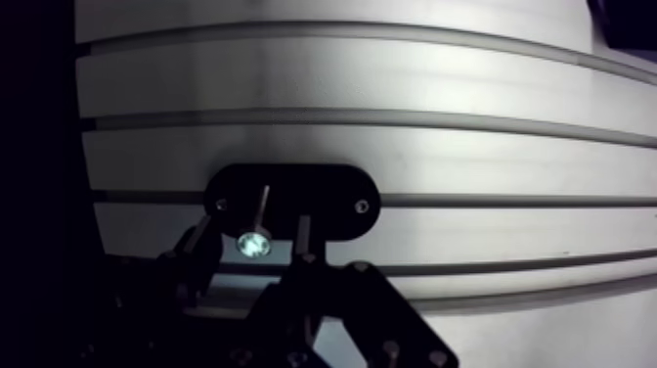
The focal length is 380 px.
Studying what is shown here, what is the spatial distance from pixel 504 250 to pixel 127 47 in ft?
0.930

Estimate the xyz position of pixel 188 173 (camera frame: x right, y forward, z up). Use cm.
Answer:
(-8.4, 22.1, 1.3)

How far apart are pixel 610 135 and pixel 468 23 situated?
0.465ft

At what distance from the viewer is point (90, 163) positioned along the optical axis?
21.8 cm

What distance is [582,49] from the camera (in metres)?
0.190

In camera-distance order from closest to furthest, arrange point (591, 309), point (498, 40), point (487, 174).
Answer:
point (498, 40) → point (487, 174) → point (591, 309)

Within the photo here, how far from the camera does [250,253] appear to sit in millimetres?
181

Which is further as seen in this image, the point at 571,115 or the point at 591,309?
the point at 591,309

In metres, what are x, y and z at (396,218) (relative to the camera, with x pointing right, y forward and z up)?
(0.044, 0.230, -0.015)

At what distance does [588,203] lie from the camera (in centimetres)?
23.2

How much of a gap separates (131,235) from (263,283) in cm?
9.9

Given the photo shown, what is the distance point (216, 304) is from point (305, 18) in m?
0.194

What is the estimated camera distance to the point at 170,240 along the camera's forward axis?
9.29 inches

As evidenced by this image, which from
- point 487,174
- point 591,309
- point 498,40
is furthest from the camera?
point 591,309

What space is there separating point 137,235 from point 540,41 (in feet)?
0.965

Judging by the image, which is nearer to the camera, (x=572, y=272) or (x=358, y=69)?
(x=358, y=69)

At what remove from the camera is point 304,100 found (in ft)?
0.675

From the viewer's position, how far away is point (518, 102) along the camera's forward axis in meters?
0.204

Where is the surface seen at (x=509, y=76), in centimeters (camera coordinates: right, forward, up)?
(11.2, 20.0, 7.1)

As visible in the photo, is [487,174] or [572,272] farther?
[572,272]

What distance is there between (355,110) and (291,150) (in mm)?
44

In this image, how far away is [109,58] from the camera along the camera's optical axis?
19.5 centimetres

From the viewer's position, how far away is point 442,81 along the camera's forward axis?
0.662ft
